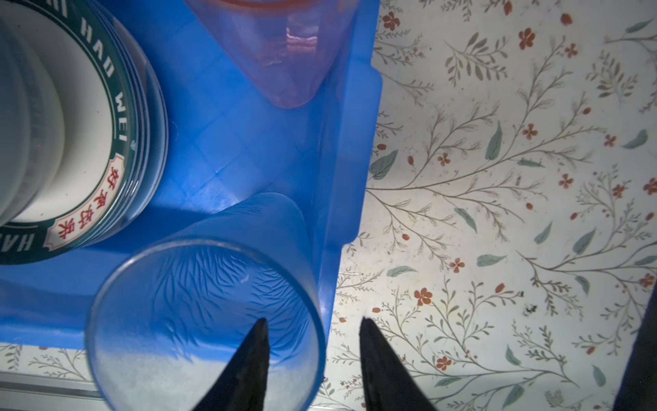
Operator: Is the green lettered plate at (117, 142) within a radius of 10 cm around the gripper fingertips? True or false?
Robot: false
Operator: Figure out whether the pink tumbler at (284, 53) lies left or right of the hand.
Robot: left
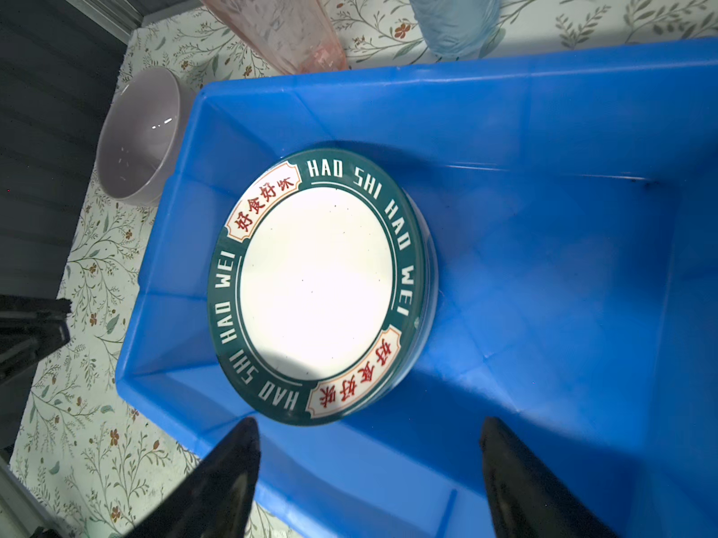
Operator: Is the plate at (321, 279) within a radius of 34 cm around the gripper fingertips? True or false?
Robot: true
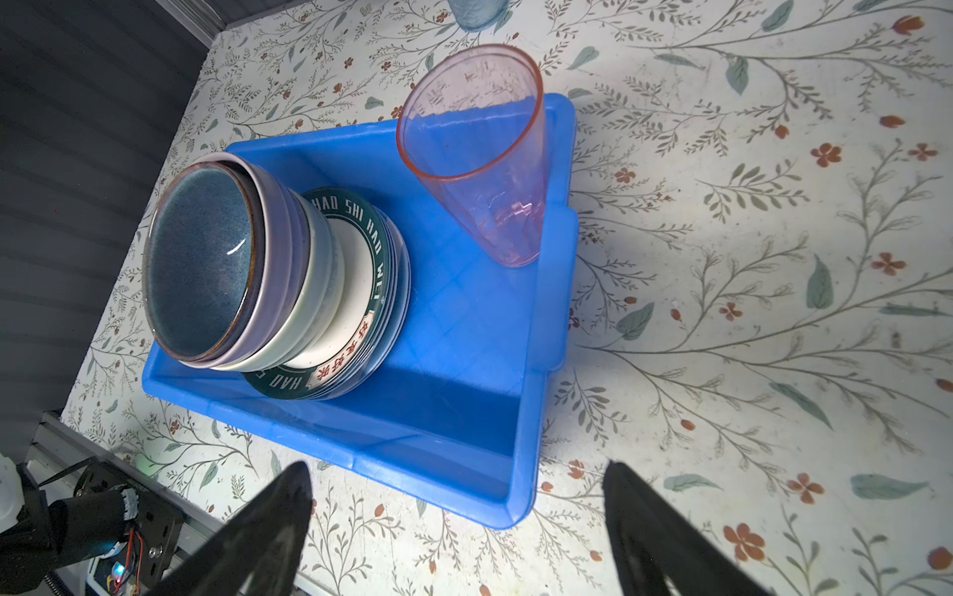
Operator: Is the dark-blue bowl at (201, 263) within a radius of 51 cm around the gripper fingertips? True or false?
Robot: true
